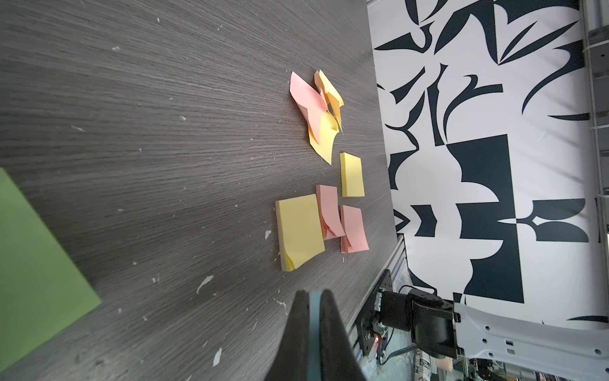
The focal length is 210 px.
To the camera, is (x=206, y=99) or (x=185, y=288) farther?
(x=206, y=99)

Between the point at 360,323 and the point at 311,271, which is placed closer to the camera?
the point at 311,271

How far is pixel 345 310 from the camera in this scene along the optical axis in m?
0.357

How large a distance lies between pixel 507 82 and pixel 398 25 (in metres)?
0.340

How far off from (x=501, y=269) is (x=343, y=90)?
2.076 ft

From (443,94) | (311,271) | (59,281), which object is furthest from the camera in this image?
(443,94)

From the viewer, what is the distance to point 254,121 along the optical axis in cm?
23.1

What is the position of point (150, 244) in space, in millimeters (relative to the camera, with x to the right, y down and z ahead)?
(-109, 39, 145)

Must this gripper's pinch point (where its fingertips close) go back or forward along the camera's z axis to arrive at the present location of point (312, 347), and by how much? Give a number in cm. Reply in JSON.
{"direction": "back", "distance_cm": 2.7}

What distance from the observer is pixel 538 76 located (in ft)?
1.671

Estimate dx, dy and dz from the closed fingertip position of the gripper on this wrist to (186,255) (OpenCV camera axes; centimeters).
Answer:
(-9.5, 0.1, 6.8)

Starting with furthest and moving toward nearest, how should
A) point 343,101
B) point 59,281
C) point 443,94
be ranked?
point 443,94 > point 343,101 > point 59,281

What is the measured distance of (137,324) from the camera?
5.35 inches

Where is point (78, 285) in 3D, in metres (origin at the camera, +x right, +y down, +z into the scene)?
(-0.119, 0.049, 0.109)

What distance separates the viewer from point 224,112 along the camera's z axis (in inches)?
7.94

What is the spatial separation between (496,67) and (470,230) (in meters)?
0.415

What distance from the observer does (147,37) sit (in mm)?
155

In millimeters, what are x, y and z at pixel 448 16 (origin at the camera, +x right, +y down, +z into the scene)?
(387, -435, 593)

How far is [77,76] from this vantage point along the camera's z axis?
123mm

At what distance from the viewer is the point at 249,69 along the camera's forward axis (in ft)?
0.763

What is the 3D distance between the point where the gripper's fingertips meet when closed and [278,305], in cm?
16.3

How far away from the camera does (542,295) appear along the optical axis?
553 millimetres

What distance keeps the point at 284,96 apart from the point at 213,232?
0.180m

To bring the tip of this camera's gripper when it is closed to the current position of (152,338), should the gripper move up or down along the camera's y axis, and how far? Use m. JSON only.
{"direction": "down", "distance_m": 0.046}

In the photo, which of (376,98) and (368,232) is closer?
(368,232)

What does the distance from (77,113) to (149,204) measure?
6.1 centimetres
